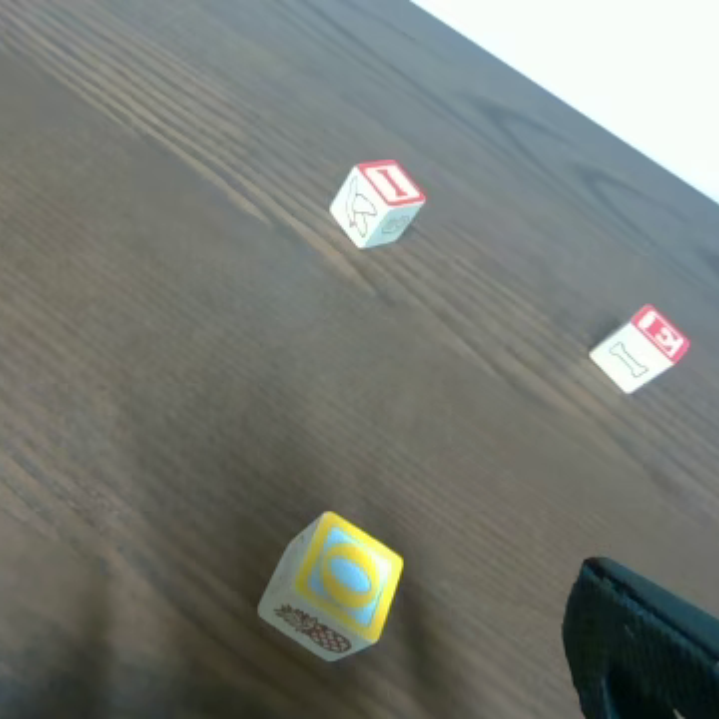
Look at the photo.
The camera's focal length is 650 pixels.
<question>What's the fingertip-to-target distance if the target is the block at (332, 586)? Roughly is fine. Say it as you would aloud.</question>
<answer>Four inches</answer>
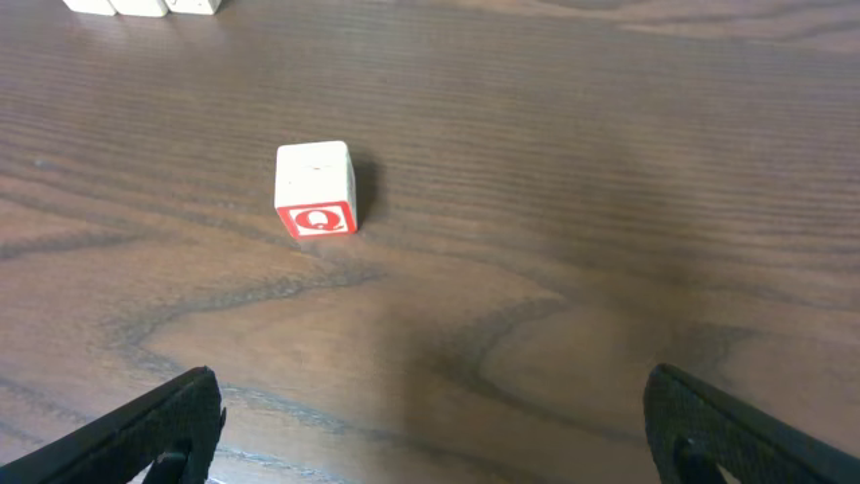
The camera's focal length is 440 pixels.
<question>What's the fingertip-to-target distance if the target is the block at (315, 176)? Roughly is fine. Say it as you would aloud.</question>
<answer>Five inches</answer>
